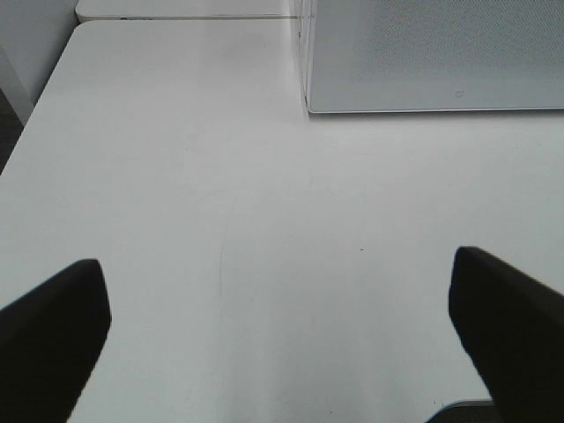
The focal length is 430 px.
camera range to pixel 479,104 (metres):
0.534
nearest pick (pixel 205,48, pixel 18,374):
pixel 18,374
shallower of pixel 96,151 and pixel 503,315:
pixel 503,315
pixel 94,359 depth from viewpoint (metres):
0.114
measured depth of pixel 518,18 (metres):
0.451
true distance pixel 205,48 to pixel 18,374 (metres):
0.619
